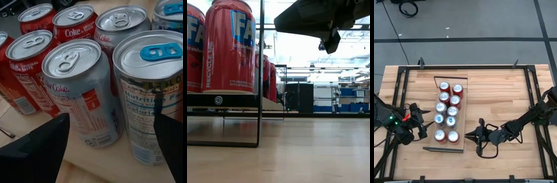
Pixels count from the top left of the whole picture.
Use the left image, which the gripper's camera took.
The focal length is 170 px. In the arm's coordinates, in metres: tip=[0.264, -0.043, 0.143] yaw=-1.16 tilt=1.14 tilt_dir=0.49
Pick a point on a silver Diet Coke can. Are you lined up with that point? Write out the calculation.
Silver Diet Coke can: at (79, 89)
Where the gripper would land if lowered straight down: (125, 179)
Offset right in the image ≈ -0.026 m
Offset up in the image ≈ 0.034 m
Image right, in the arm's axes = (cos(yaw), sin(yaw)) = (cos(-1.16), sin(-1.16)) = (0.399, -0.917)
Image up, in the arm's axes = (-sin(yaw), cos(yaw)) = (0.917, 0.399)
Move = offset right · image right + offset up · image up = -0.026 · (0.399, -0.917) + 0.034 · (0.917, 0.399) = (0.021, 0.037) m
Goal = tip + move = (0.264, -0.043) + (0.021, 0.037) = (0.285, -0.006) m
Distance to move = √(0.021² + 0.037²) = 0.043 m
Lined up (within 0.02 m)? 0.043 ≥ 0.02, so no
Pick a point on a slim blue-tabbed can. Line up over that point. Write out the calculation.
Slim blue-tabbed can: at (157, 87)
Where the gripper would land if lowered straight down: (125, 179)
Offset right in the image ≈ 0.029 m
Offset up in the image ≈ 0.007 m
Image right, in the arm's axes = (cos(yaw), sin(yaw)) = (cos(-1.16), sin(-1.16)) = (0.399, -0.917)
Image up, in the arm's axes = (-sin(yaw), cos(yaw)) = (0.917, 0.399)
Move = offset right · image right + offset up · image up = 0.029 · (0.399, -0.917) + 0.007 · (0.917, 0.399) = (0.018, -0.024) m
Goal = tip + move = (0.264, -0.043) + (0.018, -0.024) = (0.282, -0.067) m
Distance to move = √(0.018² + (-0.024)²) = 0.030 m
Lined up to begin with (within 0.02 m)? 0.030 ≥ 0.02, so no
